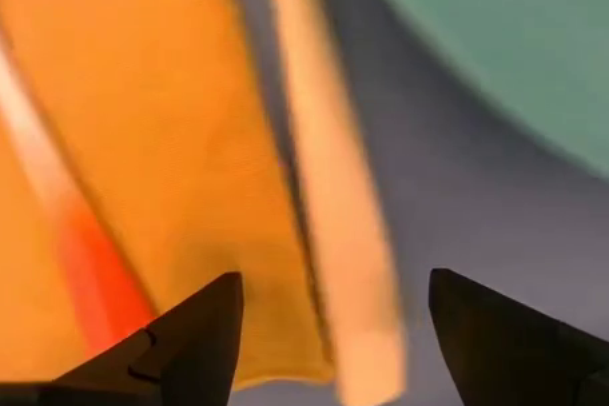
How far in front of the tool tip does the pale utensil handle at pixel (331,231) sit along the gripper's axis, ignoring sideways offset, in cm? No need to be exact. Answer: 1
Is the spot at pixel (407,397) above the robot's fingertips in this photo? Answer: no
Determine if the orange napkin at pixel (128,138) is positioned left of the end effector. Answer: yes
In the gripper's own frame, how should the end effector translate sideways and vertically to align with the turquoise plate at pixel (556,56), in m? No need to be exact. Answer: right by 0.06, up by 0.05
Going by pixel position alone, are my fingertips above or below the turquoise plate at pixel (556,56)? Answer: below
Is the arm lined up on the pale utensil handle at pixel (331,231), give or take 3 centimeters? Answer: yes
